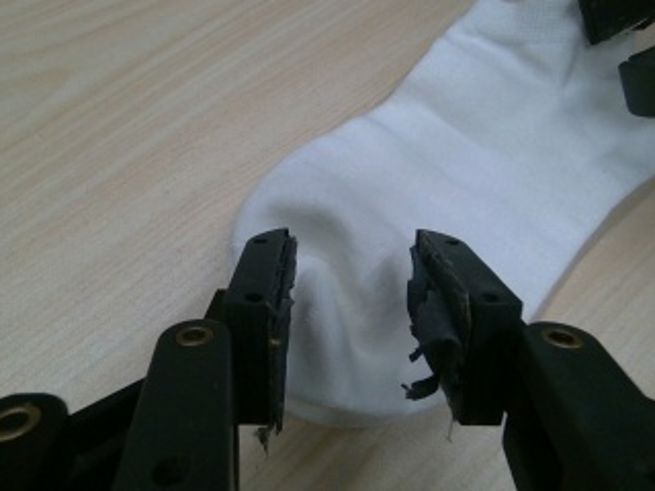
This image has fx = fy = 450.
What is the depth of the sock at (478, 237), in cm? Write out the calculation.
Actual span ~ 8.0 cm
Edges: (369, 114), (539, 305)
Span in the image = sqrt((539 - 369)**2 + (305 - 114)**2) = 256 px
Distance = focal length * actual span / span in the image = 450 * 8.0 / 256 = 14.1 cm
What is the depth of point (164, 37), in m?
0.175
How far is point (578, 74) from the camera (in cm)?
16.2
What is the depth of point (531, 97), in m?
0.160
